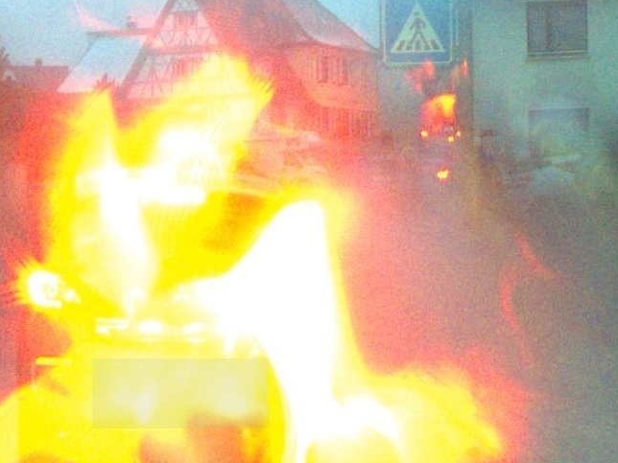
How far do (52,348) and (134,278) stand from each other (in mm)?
496

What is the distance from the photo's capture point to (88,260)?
285 inches

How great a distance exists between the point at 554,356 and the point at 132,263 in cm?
546

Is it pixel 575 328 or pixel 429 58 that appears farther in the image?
pixel 429 58

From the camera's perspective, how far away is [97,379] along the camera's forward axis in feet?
23.5

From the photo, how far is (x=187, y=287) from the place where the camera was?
726cm

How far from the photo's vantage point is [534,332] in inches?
530

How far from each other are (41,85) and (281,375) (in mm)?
32745

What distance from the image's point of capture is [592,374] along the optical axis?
1088 cm

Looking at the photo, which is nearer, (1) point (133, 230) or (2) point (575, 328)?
(1) point (133, 230)

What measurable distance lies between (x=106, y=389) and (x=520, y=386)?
4130mm

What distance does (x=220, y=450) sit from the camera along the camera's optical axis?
713 cm

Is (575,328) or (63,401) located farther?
(575,328)

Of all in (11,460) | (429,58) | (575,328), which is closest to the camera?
(11,460)

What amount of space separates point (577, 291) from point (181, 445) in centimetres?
1064

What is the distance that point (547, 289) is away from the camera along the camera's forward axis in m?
17.7

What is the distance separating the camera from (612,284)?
1752 centimetres

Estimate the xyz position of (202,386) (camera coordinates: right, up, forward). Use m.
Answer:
(-0.49, -0.68, 7.16)

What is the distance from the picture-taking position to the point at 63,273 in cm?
727

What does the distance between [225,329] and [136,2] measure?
150cm

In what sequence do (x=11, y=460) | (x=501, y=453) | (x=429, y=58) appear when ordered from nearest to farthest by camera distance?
(x=11, y=460)
(x=501, y=453)
(x=429, y=58)

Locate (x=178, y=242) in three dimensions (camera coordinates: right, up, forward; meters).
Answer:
(-0.61, -0.05, 7.23)

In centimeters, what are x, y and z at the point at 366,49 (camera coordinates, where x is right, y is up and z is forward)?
(62, 192, 1720)
